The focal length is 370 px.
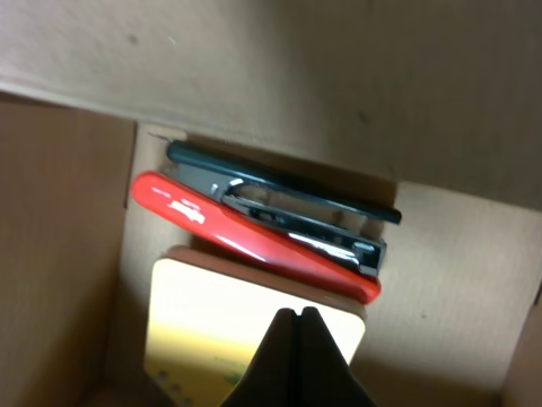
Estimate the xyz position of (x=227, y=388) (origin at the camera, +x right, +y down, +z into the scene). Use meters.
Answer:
(-0.017, 0.074, 0.147)

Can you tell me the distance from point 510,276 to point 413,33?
13.6 cm

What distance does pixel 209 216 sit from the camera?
141 millimetres

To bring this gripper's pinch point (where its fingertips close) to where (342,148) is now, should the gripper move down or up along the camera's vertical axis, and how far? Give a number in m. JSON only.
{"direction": "up", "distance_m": 0.043}

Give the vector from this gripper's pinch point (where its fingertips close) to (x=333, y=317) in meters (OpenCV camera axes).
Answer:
(0.017, 0.006, 0.036)

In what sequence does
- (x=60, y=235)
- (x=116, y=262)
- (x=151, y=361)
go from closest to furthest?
(x=60, y=235) → (x=151, y=361) → (x=116, y=262)

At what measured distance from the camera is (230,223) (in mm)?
140

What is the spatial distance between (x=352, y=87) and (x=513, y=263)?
13.4 cm

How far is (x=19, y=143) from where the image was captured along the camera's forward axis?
104 mm

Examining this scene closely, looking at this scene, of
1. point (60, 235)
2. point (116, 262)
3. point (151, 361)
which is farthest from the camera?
point (116, 262)

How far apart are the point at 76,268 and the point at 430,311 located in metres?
0.144

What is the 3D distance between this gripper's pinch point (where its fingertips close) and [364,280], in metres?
0.052

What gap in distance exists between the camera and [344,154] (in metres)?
0.055

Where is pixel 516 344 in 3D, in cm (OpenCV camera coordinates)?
(10.6, 6.1, 15.1)

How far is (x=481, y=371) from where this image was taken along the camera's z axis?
15.5 cm

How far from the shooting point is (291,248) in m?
0.138

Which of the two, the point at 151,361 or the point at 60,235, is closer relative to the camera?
the point at 60,235

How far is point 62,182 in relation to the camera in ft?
0.411

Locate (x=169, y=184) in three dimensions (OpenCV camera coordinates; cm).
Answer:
(-3.8, -0.7, 14.2)

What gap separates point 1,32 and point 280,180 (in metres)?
0.096

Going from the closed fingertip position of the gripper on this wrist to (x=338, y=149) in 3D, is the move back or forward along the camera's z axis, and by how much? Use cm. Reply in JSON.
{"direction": "back", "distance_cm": 4.0}

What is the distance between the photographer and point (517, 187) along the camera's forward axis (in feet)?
0.173

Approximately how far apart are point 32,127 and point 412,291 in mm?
149

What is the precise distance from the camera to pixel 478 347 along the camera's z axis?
153 mm

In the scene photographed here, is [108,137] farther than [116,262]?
No

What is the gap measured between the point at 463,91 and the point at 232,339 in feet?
0.394

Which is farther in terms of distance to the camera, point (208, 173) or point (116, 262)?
point (116, 262)
